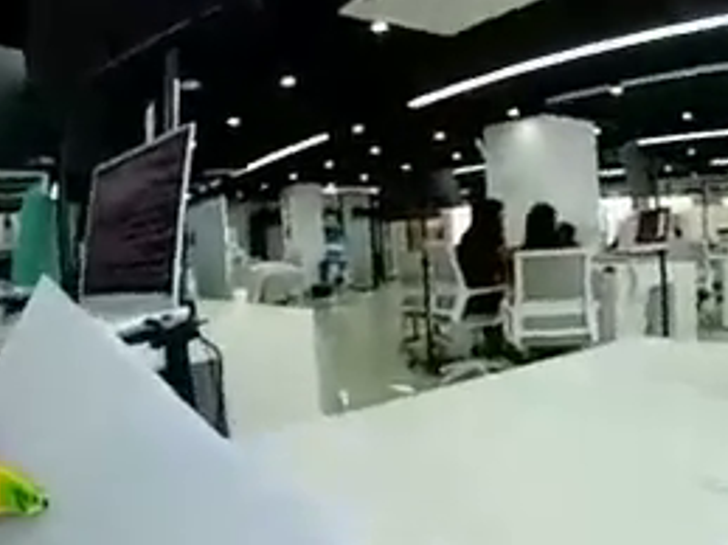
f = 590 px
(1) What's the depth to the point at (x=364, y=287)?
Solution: It's roughly 547 cm from the lens.
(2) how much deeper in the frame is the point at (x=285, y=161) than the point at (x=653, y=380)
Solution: The point at (x=285, y=161) is 484 cm farther back.
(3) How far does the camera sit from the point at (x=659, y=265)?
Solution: Roughly 345 cm.
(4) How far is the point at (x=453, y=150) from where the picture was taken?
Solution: 538 cm, roughly.
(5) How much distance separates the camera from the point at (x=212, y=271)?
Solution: Around 382 cm.
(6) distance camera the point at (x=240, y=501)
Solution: 26 cm from the camera.
